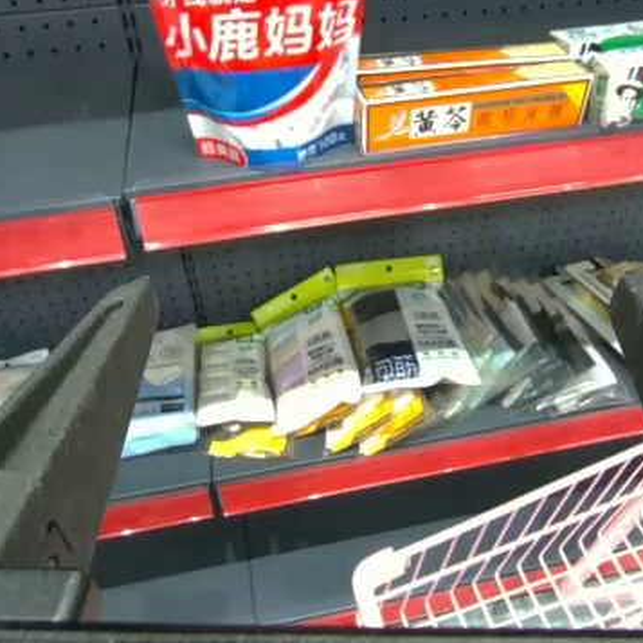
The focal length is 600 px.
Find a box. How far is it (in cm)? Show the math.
Location: (514, 99)
Edge pixels: (357, 120), (588, 91)
Apparent size = sqrt((588 - 357)**2 + (120 - 91)**2) = 233 px
Real size ~ 18.7 cm
Distance from the camera = focal length * real size / apparent size = 600 * 18.7 / 233 = 48.2 cm
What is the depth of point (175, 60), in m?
0.41
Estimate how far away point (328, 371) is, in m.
0.75
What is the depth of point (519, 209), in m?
0.88
